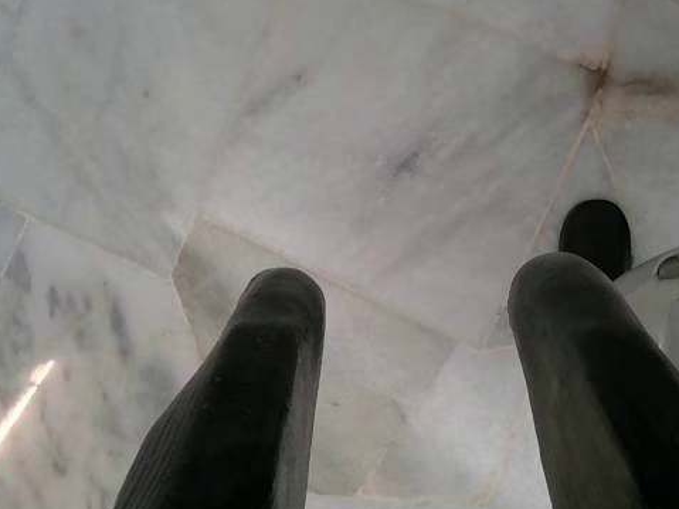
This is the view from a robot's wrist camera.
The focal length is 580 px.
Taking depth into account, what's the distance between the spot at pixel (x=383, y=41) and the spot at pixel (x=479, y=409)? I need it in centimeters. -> Roughly 42.8 centimeters.
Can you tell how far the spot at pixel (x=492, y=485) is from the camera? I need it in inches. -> About 25.5 inches.
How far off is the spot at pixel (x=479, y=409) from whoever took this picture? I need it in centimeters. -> Looks like 64.5 centimeters.
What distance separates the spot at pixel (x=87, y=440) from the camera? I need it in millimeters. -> Close to 786 millimeters.
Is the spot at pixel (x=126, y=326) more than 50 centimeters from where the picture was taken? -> yes
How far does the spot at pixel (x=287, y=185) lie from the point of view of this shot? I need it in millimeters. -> Its depth is about 689 millimeters.
